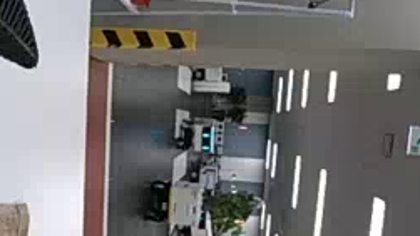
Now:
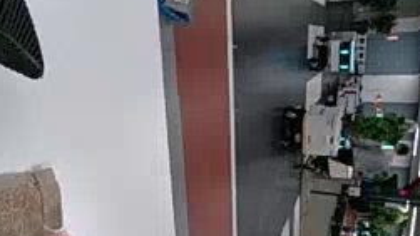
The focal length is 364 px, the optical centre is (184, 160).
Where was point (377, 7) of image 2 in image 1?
[231, 100]
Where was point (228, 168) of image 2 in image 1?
[100, 234]
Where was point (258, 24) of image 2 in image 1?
[134, 104]
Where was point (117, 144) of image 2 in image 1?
[57, 193]
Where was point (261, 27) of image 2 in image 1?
[137, 107]
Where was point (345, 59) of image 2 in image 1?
[206, 141]
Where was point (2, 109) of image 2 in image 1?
[7, 164]
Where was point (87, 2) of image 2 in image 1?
[53, 101]
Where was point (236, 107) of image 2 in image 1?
[111, 177]
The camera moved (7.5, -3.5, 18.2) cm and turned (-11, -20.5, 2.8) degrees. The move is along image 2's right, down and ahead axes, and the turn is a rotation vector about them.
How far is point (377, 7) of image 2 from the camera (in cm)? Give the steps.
In image 1: (231, 100)
Lens distortion: small
Corrected for the turn = (231, 100) rotated by (11, 20.5, -2.8) degrees = (378, 5)
Disparity in y = 5 - 7 = -2 px, too small to triangulate
Estimated depth: about 1129.8 cm
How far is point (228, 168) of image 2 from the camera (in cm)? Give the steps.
In image 1: (100, 234)
Lens distortion: small
Corrected for the turn = (100, 234) rotated by (11, 20.5, -2.8) degrees = (235, 163)
Disparity in x = 235 - 228 = 7 px, too small to triangulate
Estimated depth: about 305.9 cm
